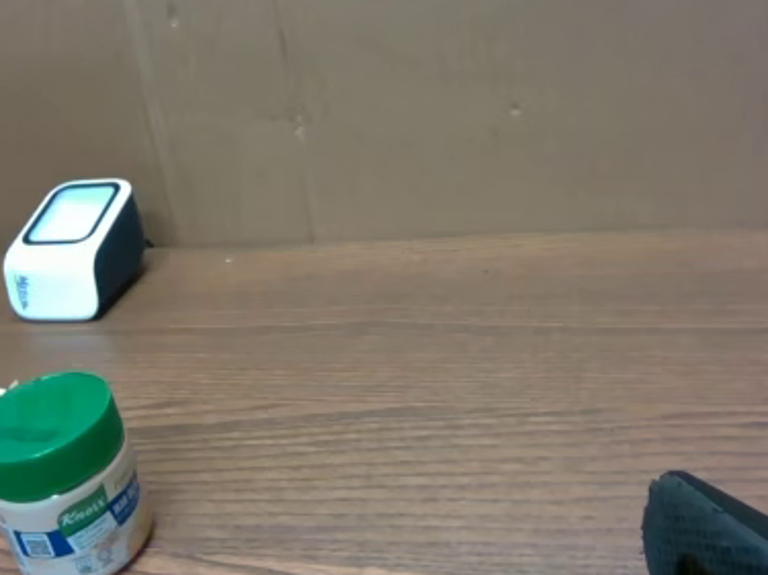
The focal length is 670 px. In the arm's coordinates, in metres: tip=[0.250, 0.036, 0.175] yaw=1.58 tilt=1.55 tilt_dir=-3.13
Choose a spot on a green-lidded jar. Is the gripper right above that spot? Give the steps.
Green-lidded jar: at (50, 449)
Where the gripper would land: below the image
Gap right in the image ≈ -0.135 m
Gap up in the image ≈ 0.149 m
Image right, in the arm's axes = (cos(yaw), sin(yaw)) = (cos(1.58), sin(1.58)) = (-0.009, 1.000)
Image up, in the arm's axes = (-sin(yaw), cos(yaw)) = (-1.000, -0.009)
Move = gap right × image right + gap up × image up = -0.135 × (-0.009, 1.000) + 0.149 × (-1.000, -0.009) = (-0.148, -0.136) m
Goal = tip + move = (0.250, 0.036) + (-0.148, -0.136) = (0.102, -0.100) m
Distance to move = √((-0.148)² + (-0.136)²) = 0.201 m
Lined up (within 0.02 m)? 0.201 ≥ 0.02, so no
